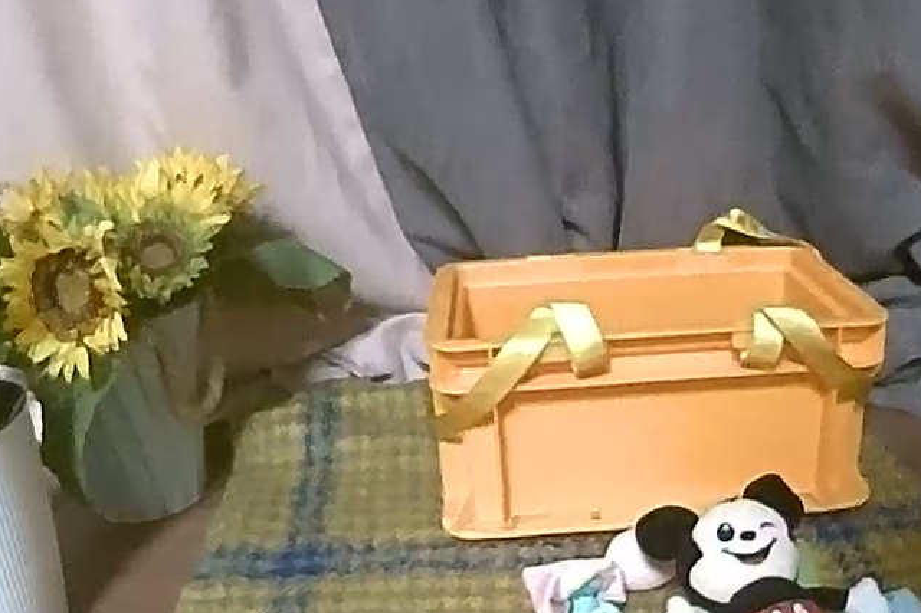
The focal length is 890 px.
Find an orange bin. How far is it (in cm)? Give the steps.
Position in the image: (599, 386)
Endpoints: (434, 403), (875, 373)
Span in pixels = √((875 − 434)² + (403 − 373)²) = 442 px
Actual span ≈ 27.6 cm
Depth = focal length × actual span / span in pixels = 890 × 27.6 / 442 = 55.6 cm
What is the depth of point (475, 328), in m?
0.685
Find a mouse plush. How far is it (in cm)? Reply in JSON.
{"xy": [734, 567], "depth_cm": 40.8}
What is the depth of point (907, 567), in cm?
49.3
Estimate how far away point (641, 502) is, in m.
0.568
